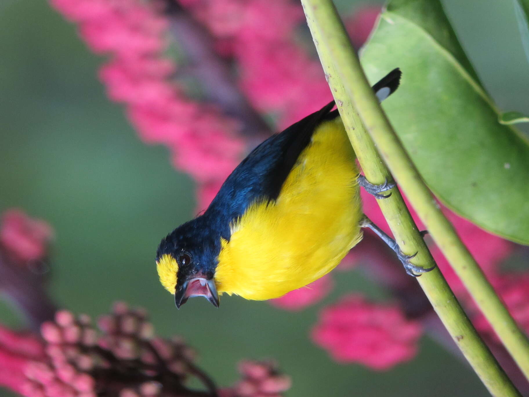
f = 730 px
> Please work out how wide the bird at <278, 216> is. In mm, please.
Around 41 mm across.
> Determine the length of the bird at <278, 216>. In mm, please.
About 91 mm, I think.
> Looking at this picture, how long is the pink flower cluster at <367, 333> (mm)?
About 47 mm, I think.
